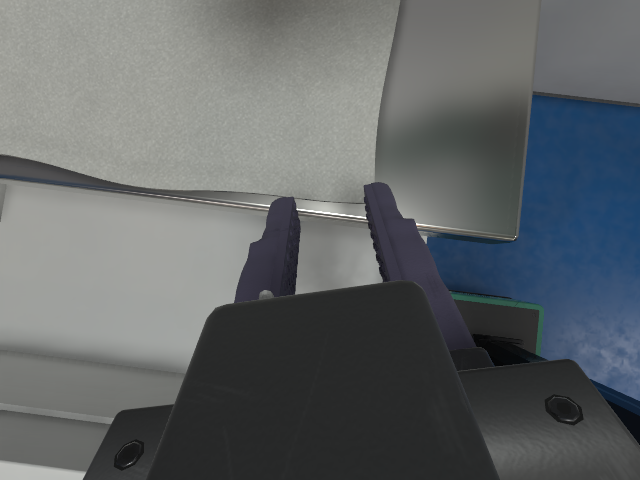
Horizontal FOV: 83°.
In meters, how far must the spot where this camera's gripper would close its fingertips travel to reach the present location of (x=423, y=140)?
0.115

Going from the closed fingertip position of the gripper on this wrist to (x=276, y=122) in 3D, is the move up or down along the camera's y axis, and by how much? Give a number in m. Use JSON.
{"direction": "up", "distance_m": 0.064}

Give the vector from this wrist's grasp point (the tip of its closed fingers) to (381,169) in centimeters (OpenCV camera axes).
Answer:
(3.7, -3.2, 7.8)

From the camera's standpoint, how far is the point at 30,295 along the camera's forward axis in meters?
0.499

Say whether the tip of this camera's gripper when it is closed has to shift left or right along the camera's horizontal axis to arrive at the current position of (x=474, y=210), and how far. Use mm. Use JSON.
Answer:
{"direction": "right", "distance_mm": 99}

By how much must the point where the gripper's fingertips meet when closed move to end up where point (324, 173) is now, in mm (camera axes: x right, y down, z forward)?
(-2, -29, 73)

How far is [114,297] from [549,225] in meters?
1.201

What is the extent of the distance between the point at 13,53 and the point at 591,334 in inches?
56.37

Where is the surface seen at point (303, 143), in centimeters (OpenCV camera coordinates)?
(-1.1, -6.5, 24.3)

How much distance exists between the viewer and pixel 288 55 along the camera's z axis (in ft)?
0.808

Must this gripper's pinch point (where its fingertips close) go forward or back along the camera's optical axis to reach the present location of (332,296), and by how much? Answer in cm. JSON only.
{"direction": "back", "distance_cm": 11.8}

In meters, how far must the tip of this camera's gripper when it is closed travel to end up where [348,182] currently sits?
0.077

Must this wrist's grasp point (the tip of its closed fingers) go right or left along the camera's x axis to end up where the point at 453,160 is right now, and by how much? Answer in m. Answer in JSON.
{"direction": "right", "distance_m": 0.085}

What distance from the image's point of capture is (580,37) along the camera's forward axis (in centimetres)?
88.3

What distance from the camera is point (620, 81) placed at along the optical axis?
41.08 inches

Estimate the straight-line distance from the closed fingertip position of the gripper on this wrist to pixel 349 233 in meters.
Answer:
0.334

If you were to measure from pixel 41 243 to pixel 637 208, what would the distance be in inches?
60.33

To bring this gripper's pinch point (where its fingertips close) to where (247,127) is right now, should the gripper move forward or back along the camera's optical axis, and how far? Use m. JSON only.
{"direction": "forward", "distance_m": 0.076}

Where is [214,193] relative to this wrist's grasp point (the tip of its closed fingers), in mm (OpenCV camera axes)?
(-77, -16, 78)

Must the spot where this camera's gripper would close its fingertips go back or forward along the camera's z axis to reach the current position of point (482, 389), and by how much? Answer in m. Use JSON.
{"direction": "back", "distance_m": 0.110}
